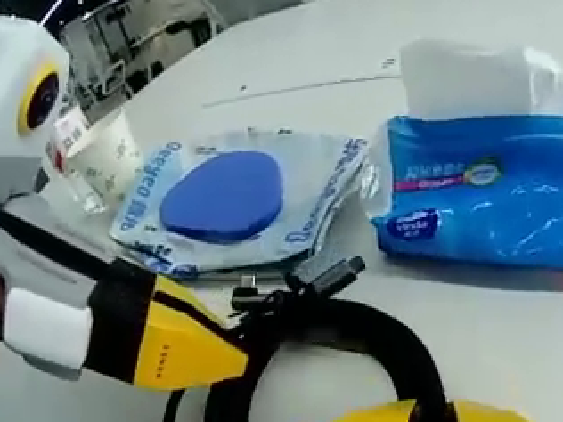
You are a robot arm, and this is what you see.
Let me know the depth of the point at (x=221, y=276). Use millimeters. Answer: 228 millimeters
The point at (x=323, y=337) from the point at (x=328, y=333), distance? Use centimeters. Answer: 0.4 centimeters
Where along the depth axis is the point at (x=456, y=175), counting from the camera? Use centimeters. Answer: 16.9 centimeters
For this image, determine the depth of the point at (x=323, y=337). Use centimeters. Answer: 16.5 centimeters
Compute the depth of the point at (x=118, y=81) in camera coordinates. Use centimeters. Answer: 425.0 centimeters
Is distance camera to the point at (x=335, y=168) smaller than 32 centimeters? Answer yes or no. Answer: Yes
